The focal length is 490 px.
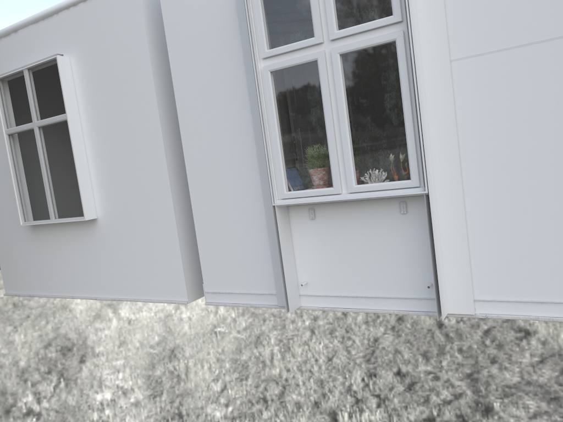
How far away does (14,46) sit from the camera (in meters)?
4.92

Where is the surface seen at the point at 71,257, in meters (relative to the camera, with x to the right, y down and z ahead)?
(-2.14, 0.50, 4.97)

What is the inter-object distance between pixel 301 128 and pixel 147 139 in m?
1.56

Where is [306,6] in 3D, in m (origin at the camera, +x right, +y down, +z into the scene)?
(0.16, -1.31, 3.16)

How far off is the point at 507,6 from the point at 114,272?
388cm

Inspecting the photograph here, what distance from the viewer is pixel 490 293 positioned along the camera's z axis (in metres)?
2.96

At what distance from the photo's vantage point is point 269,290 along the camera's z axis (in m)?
3.79

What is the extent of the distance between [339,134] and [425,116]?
549 mm

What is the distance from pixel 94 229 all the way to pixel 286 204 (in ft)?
7.48

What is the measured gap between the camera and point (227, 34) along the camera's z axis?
3.62 m

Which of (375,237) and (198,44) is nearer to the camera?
(375,237)

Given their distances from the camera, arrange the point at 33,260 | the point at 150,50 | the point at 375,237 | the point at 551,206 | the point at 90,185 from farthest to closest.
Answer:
the point at 33,260, the point at 90,185, the point at 150,50, the point at 375,237, the point at 551,206

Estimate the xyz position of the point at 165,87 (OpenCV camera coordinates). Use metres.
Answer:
(-0.99, -1.05, 4.18)

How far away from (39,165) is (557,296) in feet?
19.1

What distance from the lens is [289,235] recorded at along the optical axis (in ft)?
11.7

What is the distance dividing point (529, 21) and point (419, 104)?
705 millimetres

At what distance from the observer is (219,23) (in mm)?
3647

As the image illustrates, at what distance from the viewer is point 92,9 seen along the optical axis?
429 cm

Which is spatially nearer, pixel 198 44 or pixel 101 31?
pixel 198 44

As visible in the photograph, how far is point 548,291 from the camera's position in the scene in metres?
2.80

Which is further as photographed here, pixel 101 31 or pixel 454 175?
pixel 101 31

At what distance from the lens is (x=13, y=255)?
5492mm

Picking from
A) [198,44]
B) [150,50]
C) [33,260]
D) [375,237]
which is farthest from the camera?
[33,260]
